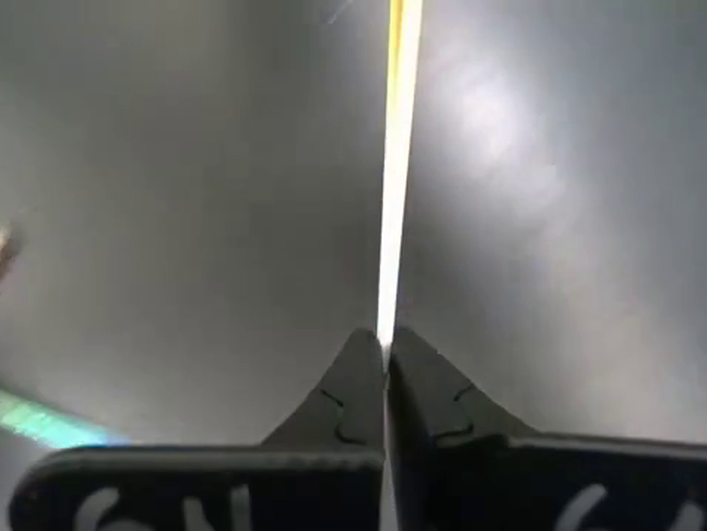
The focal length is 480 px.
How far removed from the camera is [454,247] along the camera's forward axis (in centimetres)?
18.8

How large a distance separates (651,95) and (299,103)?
0.417ft

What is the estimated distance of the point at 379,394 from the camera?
0.08m

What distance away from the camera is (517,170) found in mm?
183

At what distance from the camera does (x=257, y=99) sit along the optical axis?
0.19 meters

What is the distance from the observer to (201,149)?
0.20m

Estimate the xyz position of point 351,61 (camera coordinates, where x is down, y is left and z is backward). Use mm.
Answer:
(-78, 1, -185)

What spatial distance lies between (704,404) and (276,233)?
17.4 cm

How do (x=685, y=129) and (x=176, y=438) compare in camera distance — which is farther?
(x=176, y=438)

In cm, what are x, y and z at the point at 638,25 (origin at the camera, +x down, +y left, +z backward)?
(-8.3, -9.9, -17.3)

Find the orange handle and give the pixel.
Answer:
(386, 319)

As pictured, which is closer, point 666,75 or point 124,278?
point 666,75

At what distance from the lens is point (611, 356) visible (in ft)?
0.61

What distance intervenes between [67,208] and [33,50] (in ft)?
0.23

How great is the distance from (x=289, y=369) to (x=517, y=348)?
0.302 ft

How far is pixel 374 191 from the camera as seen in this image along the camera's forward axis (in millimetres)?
190

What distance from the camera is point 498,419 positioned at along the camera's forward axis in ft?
0.22
